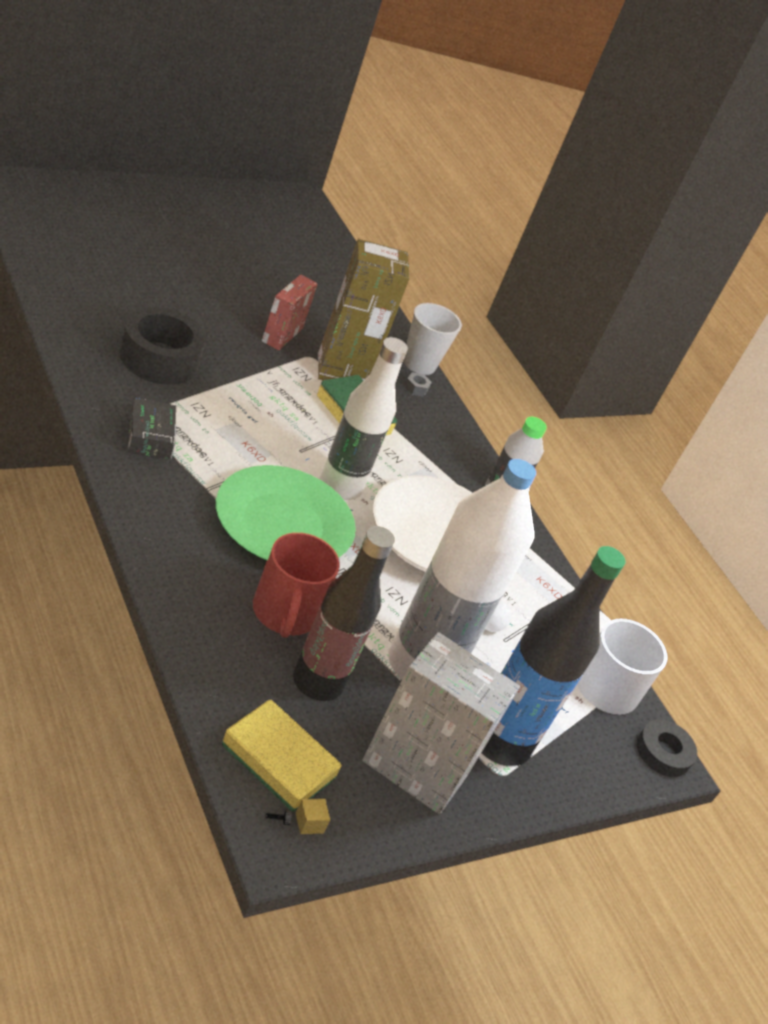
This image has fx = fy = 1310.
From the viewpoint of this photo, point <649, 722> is 5.1 feet away.
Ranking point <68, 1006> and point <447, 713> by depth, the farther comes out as point <68, 1006>.
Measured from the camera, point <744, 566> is 9.4 feet away.
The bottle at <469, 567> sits 4.5 feet from the camera.
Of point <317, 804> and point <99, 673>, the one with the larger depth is point <99, 673>.
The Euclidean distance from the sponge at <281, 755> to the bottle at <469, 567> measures 0.9 feet.
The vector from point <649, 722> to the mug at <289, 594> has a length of 1.5 feet.
